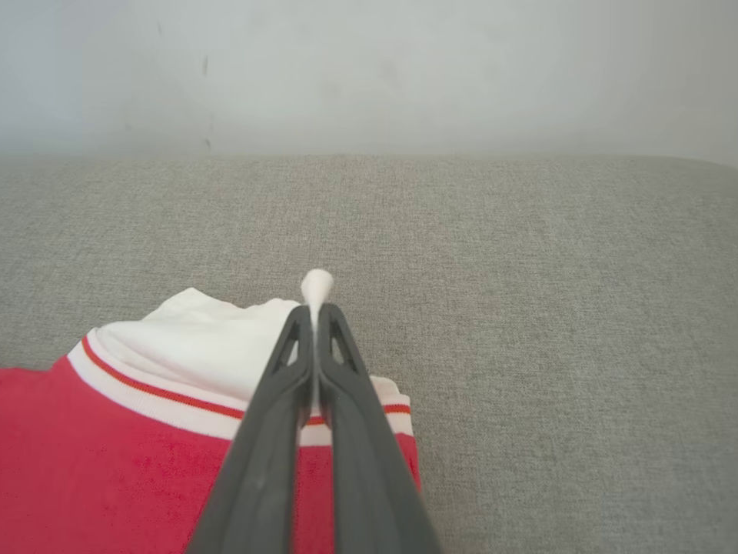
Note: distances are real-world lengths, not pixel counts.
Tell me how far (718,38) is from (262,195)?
1.294 feet

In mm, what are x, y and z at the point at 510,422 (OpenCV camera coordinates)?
(60, 62, 160)

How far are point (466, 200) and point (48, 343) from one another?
0.825 feet

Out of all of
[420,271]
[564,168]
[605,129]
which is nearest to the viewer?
[420,271]

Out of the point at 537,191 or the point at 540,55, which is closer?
the point at 537,191

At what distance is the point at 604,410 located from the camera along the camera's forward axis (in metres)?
0.166

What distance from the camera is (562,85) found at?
0.366 m

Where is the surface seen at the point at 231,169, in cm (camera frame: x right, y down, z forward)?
(-10.1, -7.9, 26.8)

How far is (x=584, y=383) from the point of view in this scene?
172mm

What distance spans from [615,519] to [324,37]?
38.4 centimetres

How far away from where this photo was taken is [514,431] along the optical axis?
0.158m

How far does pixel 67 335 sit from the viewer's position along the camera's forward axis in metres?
0.176

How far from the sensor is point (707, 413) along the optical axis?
168 mm

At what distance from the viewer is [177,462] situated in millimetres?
137

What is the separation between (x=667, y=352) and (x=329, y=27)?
33.8 cm

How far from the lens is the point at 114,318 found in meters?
0.182

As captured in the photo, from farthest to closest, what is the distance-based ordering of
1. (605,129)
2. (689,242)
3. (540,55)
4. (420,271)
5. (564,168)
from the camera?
(605,129) → (540,55) → (564,168) → (689,242) → (420,271)

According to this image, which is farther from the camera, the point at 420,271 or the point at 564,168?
the point at 564,168

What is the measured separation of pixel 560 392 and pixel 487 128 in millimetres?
310

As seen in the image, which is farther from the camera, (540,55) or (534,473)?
(540,55)

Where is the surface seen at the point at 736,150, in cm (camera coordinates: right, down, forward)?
(37.5, -12.9, 41.1)

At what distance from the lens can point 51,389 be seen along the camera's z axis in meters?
0.150

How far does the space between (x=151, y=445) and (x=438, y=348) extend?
0.134m
